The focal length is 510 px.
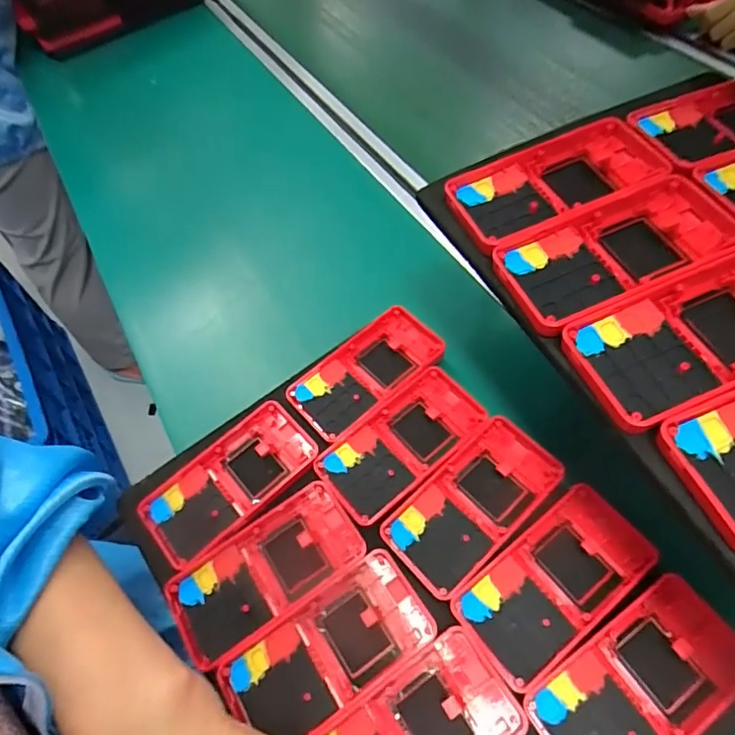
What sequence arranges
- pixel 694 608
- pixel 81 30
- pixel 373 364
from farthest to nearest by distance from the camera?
pixel 81 30 > pixel 373 364 > pixel 694 608

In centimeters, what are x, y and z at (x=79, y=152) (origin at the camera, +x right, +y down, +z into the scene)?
(-50.0, -37.3, 89.4)

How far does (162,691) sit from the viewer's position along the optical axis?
0.830 ft

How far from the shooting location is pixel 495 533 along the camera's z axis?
33.6 centimetres

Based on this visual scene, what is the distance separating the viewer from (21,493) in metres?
0.302

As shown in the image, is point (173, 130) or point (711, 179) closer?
point (711, 179)

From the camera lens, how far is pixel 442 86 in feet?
3.559

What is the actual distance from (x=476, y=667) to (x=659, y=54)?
0.835m

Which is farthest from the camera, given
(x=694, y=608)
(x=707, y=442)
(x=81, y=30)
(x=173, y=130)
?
(x=81, y=30)

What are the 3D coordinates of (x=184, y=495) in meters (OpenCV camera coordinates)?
(-0.131, 0.093, 0.371)

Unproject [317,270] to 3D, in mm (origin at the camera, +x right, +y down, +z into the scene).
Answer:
(-99, -193, 1021)

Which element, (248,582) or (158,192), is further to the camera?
(158,192)

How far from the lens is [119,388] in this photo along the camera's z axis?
4.698 feet

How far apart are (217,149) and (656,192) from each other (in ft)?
2.207

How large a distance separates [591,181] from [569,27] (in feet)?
2.060

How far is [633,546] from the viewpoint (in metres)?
0.320

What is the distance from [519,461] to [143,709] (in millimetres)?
261

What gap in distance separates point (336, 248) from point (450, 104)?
439 millimetres

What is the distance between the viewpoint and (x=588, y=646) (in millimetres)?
294

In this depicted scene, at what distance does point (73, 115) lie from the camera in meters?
0.840

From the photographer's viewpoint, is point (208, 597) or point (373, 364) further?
point (373, 364)

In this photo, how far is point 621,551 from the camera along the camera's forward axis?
32.1 cm

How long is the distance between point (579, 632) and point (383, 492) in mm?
142
